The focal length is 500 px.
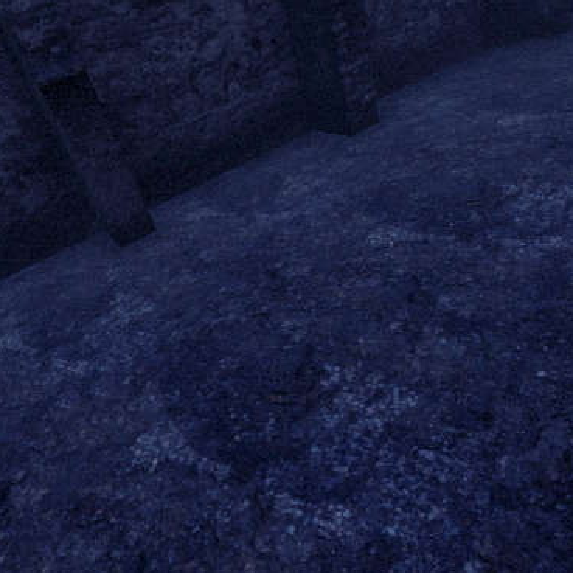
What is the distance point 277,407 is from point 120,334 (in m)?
2.40

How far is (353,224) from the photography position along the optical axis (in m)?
6.10

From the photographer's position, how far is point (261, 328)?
4.73 m

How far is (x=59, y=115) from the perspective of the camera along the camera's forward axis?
6.59 meters

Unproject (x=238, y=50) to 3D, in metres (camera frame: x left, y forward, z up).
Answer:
(0.81, 8.74, 3.75)

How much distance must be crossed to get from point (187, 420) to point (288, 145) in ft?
22.3

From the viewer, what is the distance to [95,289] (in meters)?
6.51

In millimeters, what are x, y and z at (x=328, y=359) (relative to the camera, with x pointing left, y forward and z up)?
(-342, 4081, -625)

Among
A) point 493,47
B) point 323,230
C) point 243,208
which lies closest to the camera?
point 323,230

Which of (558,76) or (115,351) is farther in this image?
(558,76)

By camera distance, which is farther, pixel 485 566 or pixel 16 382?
pixel 16 382

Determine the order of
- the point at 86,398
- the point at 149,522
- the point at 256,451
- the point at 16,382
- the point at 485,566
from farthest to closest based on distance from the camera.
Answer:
the point at 16,382, the point at 86,398, the point at 256,451, the point at 149,522, the point at 485,566

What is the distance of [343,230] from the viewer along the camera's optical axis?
602cm

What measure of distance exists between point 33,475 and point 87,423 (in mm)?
603

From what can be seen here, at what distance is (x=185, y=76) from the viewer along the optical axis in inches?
331

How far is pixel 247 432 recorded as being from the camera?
3.59 metres

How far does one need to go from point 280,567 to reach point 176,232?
5609 millimetres

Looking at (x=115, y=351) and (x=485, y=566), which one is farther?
(x=115, y=351)

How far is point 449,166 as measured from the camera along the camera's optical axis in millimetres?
6754

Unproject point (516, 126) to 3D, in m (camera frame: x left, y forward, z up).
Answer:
(-3.12, 7.30, 2.10)

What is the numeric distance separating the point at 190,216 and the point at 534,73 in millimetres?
6231

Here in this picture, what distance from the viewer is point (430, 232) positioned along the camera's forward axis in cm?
544

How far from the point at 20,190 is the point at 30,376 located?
12.1 feet
